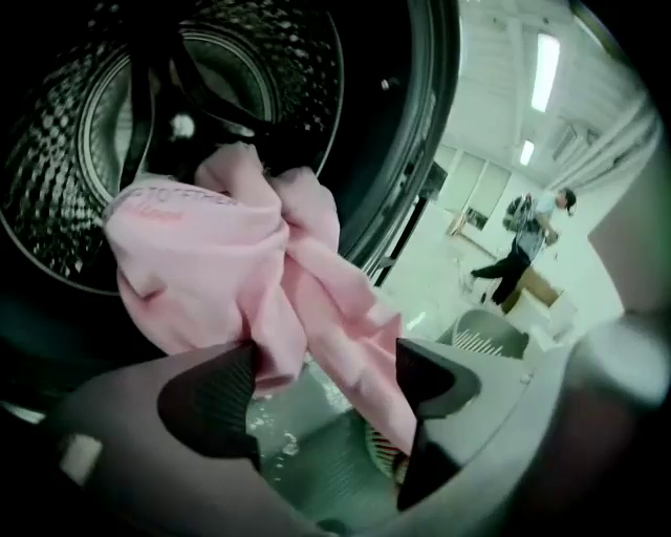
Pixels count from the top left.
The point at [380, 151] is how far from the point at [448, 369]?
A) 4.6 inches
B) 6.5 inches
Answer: B
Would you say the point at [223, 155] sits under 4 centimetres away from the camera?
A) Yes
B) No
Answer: B
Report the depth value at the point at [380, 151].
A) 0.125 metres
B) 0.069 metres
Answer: A
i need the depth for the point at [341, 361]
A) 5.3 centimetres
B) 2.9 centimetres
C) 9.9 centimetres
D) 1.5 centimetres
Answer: C
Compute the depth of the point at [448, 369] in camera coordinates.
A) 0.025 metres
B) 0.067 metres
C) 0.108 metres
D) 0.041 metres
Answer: D
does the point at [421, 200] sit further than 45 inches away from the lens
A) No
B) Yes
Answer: A
